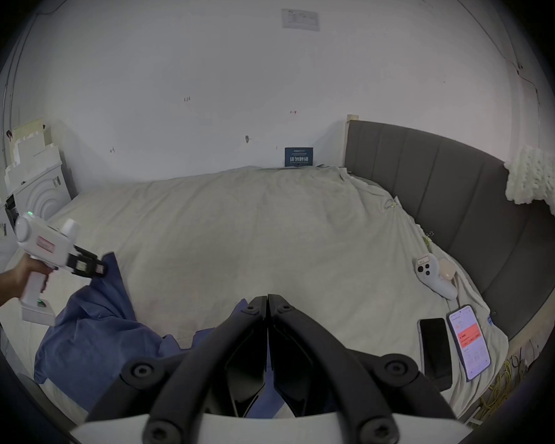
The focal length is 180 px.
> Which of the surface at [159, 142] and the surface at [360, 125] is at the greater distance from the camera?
the surface at [159, 142]
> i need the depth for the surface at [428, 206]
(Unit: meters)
around 0.411 meters
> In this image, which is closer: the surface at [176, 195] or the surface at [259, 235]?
the surface at [259, 235]
